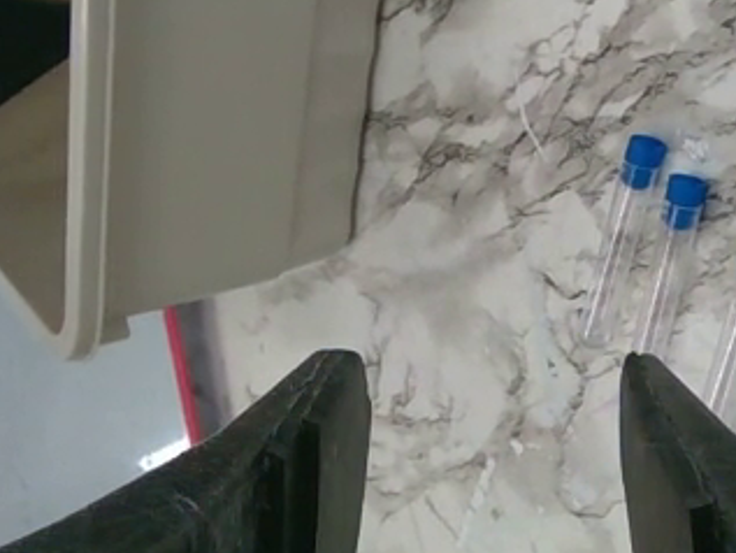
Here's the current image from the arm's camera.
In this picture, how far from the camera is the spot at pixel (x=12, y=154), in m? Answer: Roughly 0.572 m from the viewpoint.
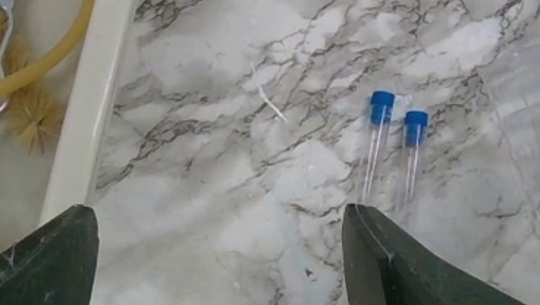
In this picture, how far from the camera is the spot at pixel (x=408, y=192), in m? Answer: Roughly 0.362 m from the viewpoint.
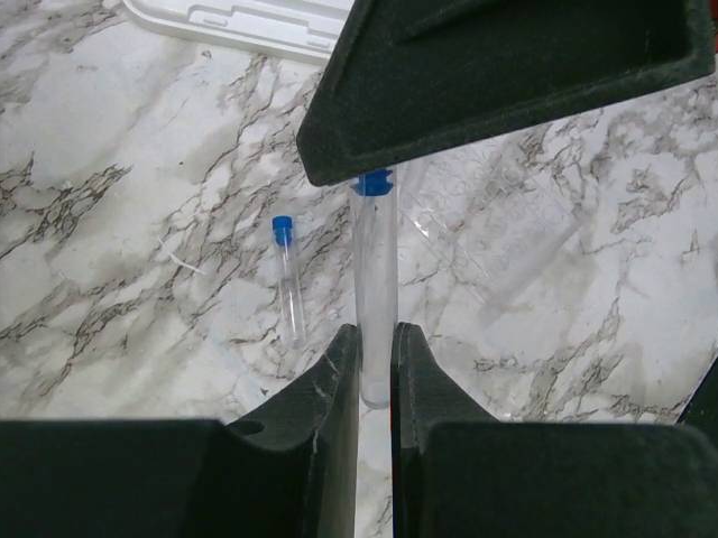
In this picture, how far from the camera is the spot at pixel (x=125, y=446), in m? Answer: Roughly 0.034 m from the viewpoint.
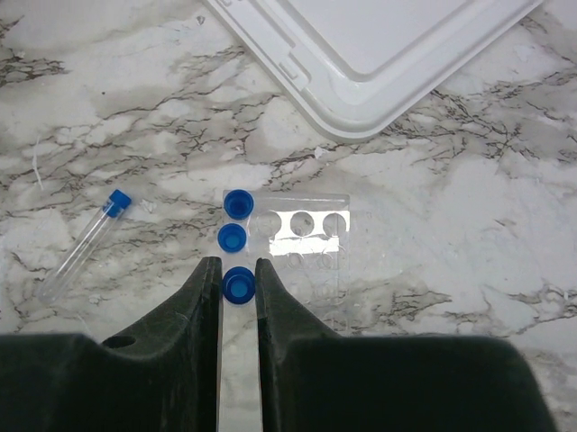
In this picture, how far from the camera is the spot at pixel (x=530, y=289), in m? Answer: Roughly 0.273 m from the viewpoint.
